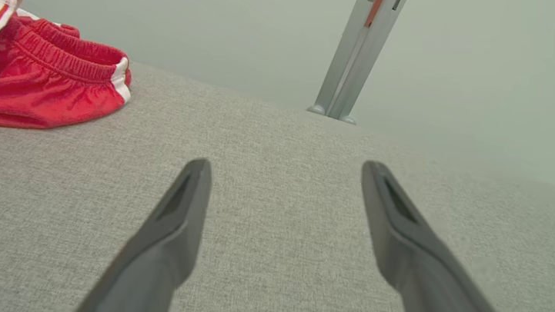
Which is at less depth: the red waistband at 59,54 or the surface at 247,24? The red waistband at 59,54.
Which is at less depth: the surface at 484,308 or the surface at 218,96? The surface at 484,308.
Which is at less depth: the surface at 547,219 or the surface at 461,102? The surface at 547,219.
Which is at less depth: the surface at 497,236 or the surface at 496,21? The surface at 497,236.
